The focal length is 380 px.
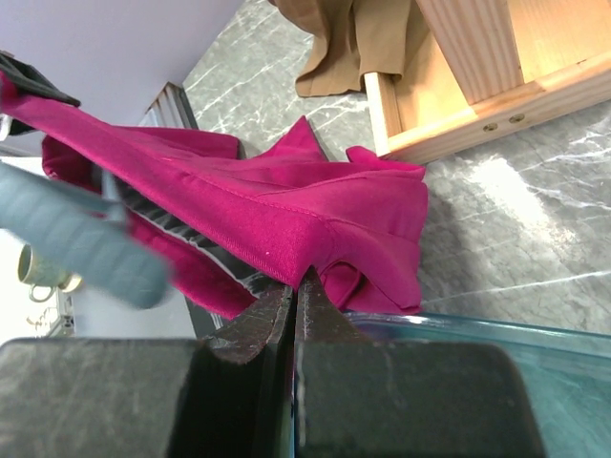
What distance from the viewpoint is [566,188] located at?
0.326m

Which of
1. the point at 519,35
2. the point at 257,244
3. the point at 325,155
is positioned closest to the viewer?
the point at 257,244

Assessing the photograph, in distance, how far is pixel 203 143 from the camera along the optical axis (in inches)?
19.06

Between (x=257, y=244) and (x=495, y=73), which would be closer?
(x=257, y=244)

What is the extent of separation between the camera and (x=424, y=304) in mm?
380

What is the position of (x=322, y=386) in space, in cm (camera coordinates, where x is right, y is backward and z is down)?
(0.1, -3.2, 1.3)

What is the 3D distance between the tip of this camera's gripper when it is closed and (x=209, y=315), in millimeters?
458

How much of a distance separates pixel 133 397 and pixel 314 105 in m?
0.534

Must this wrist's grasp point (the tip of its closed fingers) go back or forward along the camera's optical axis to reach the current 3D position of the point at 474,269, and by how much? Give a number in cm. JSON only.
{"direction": "forward", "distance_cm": 20.9}

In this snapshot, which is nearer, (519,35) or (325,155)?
(519,35)

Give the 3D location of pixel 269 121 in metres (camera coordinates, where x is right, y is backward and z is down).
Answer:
(-0.067, -0.583, -0.164)

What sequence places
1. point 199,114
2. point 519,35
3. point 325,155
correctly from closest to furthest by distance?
point 519,35, point 325,155, point 199,114

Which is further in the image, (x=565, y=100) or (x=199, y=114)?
(x=199, y=114)

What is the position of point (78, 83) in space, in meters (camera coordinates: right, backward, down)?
(-0.457, -0.724, -0.280)

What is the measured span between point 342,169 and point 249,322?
1.050 ft

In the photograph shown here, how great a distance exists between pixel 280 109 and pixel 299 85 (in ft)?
0.156

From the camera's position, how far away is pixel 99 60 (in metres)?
0.705

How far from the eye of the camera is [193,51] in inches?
29.73

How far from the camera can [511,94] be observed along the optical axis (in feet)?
1.046

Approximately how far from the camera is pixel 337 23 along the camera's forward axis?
0.454 meters

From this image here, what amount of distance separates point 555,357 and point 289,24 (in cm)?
57.7

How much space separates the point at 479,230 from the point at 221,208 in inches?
11.35

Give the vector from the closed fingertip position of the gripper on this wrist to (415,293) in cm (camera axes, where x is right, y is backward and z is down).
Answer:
(8.3, -13.3, 3.2)

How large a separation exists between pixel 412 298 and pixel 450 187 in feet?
0.531

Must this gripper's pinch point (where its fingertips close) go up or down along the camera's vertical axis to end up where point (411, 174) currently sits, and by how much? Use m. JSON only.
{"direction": "up", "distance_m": 0.069}

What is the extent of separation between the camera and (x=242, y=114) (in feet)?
2.064

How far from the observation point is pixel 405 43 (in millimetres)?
410
